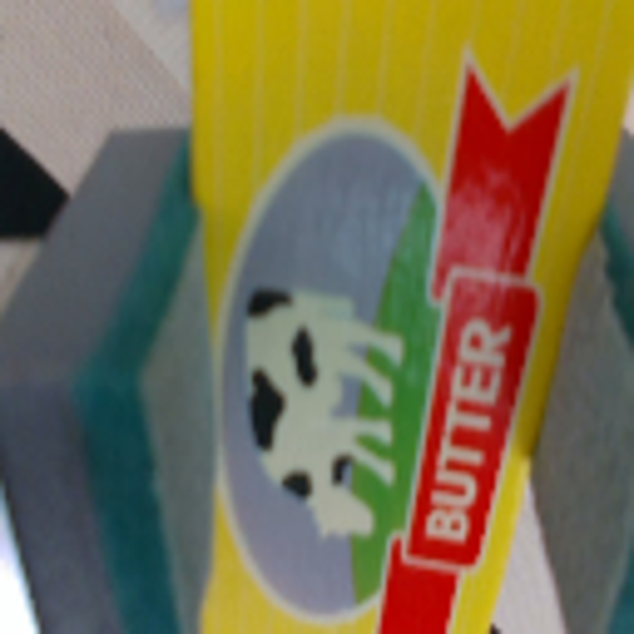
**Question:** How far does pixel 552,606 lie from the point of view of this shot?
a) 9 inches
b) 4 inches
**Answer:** a) 9 inches

